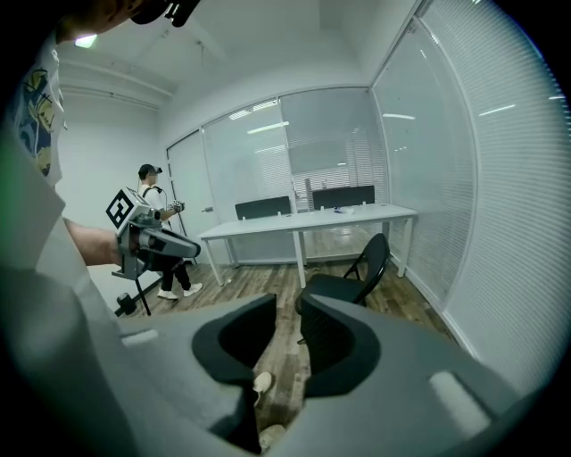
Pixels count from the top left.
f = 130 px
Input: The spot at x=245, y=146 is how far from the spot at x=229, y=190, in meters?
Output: Roughly 0.660 m.
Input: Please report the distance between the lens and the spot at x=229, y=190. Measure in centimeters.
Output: Roughly 184.2 cm.
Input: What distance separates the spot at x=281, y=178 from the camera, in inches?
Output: Roughly 66.4 in.
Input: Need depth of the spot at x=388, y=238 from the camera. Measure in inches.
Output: Roughly 64.7 in.
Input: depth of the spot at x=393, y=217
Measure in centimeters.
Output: Roughly 104.1 cm.
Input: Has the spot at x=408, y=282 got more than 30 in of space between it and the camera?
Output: Yes.
